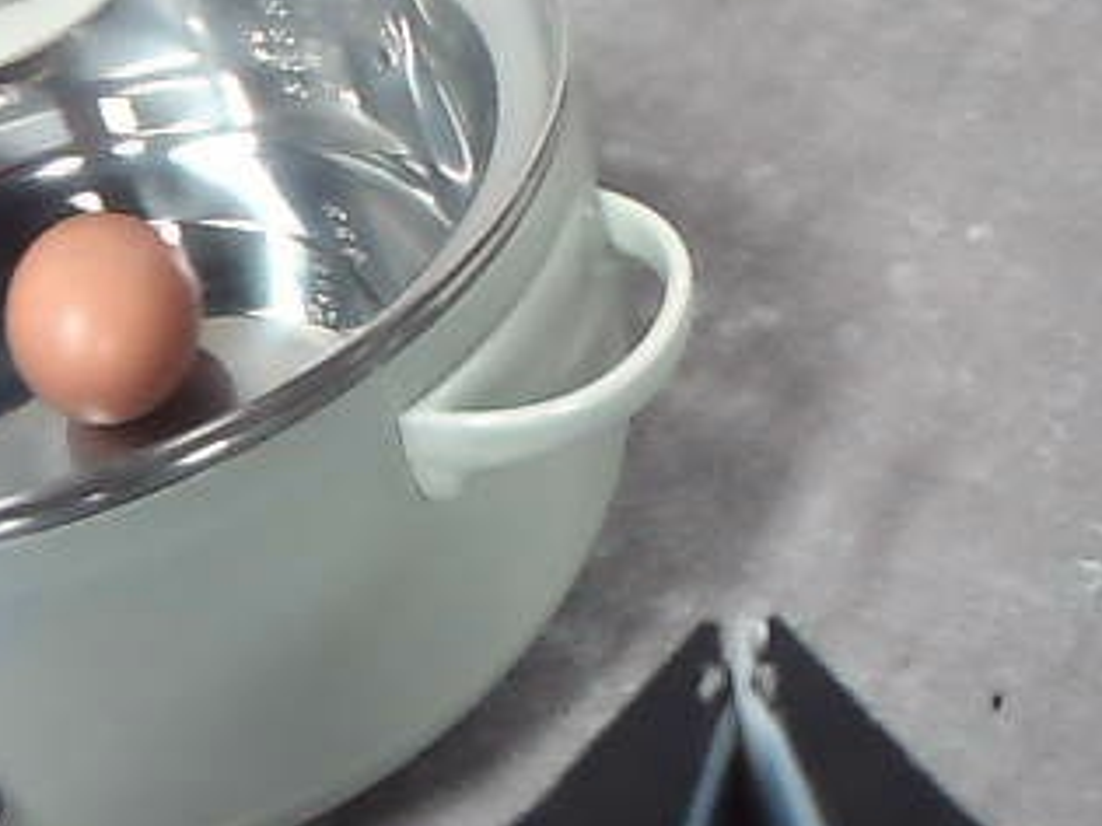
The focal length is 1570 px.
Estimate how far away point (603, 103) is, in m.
0.546
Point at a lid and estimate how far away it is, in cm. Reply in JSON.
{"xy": [250, 29], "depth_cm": 40.9}
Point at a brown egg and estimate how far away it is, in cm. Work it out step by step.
Pixel: (103, 299)
Edges: (101, 215), (101, 421)
Apparent size = 421 - 215 = 206 px
Actual size ≈ 4.9 cm
Distance = focal length × actual size / apparent size = 1570 × 4.9 / 206 = 37.3 cm
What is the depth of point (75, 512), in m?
0.258
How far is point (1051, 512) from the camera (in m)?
0.417
